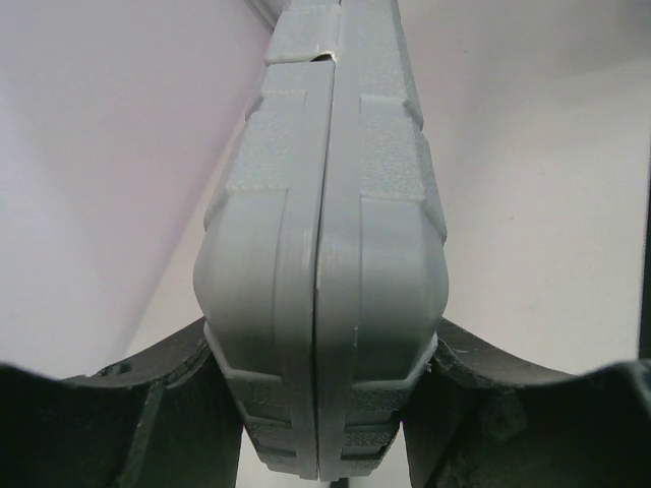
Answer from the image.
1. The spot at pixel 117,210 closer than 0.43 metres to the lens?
no
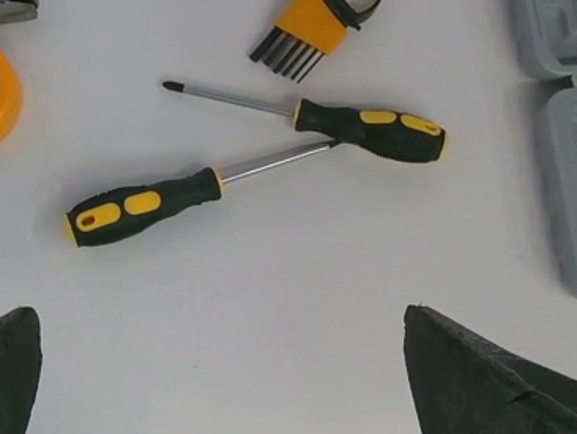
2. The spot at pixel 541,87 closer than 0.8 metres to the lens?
yes
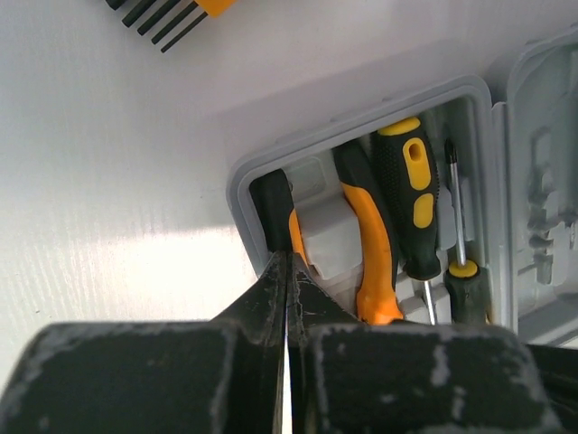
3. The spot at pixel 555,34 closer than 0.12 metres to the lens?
no
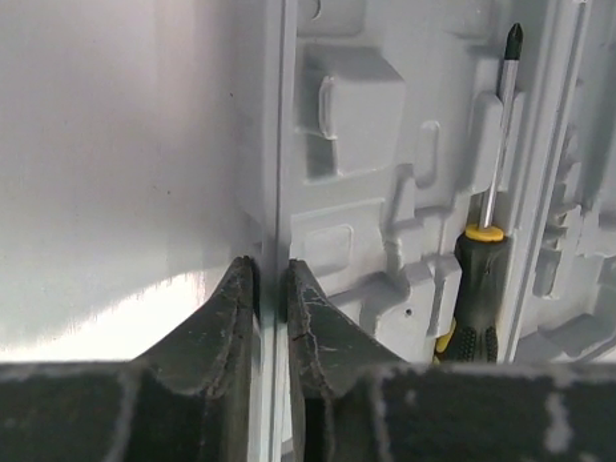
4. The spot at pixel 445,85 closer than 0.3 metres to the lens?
yes
